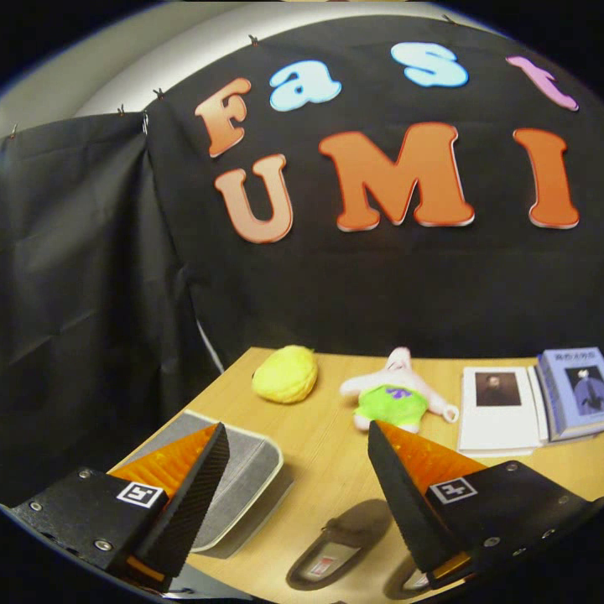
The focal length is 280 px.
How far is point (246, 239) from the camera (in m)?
0.94
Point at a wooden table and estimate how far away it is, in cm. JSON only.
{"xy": [333, 470], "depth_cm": 44.5}
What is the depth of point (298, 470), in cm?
45.9
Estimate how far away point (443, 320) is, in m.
0.74
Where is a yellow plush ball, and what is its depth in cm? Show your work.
Location: (285, 374)
Opposite edges: (259, 366), (316, 382)
Span in pixels = √((316 - 259)² + (382 - 366)²) = 59 px
Actual span ≈ 15.0 cm
Depth = focal length · actual span / span in pixels = 280 · 15.0 / 59 = 71.2 cm
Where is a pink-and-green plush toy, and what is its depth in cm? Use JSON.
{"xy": [396, 394], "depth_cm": 47.1}
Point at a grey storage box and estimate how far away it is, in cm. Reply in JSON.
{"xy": [249, 486], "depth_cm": 30.0}
